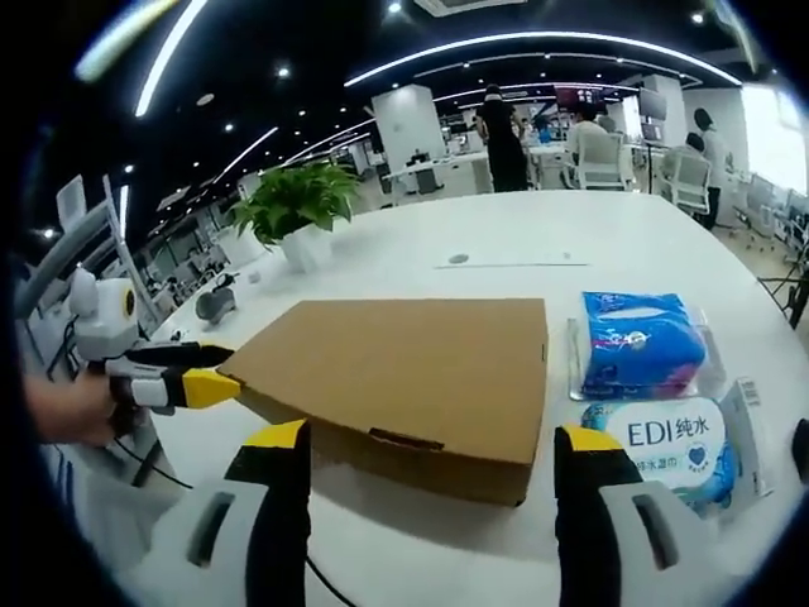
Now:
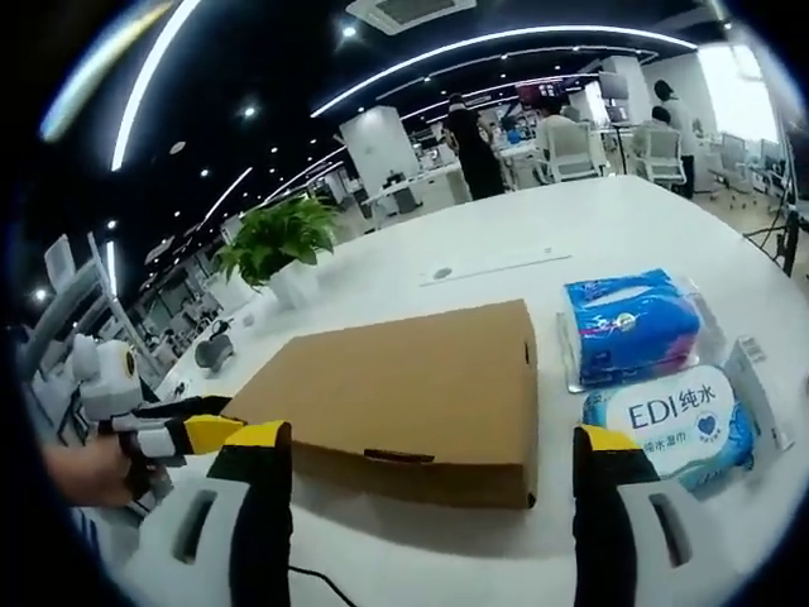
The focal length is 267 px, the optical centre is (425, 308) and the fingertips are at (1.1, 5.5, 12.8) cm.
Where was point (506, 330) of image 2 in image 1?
[524, 327]
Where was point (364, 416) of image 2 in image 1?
[372, 393]
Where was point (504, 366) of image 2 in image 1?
[521, 364]
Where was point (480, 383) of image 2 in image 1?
[496, 376]
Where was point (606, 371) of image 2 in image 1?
[609, 384]
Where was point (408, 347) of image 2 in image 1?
[424, 328]
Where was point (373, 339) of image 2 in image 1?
[388, 315]
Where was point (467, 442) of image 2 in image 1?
[477, 433]
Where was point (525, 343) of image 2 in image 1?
[542, 344]
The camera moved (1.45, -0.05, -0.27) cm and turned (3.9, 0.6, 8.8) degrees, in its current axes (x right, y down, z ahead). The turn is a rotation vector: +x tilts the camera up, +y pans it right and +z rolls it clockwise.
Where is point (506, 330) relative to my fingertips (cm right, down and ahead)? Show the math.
Match in image 1: (524, 327)
Lens distortion: too large to triangulate
Estimated depth: about 19.2 cm
Right of the camera: about 6.0 cm
Down from the camera: about 1.6 cm
Offset = (right, down, depth) - fingertips = (6.0, 1.6, 19.2) - (1.1, 5.5, 12.8) = (4.9, -3.9, 6.4) cm
Between the fingers? no
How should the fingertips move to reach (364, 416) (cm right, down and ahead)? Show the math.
Match in image 1: (372, 393)
Lens distortion: too large to triangulate
Estimated depth: about 16.3 cm
Right of the camera: about -4.0 cm
Down from the camera: about 7.1 cm
Offset = (right, down, depth) - fingertips = (-4.0, 7.1, 16.3) - (1.1, 5.5, 12.8) = (-5.1, 1.6, 3.5) cm
Between the fingers? no
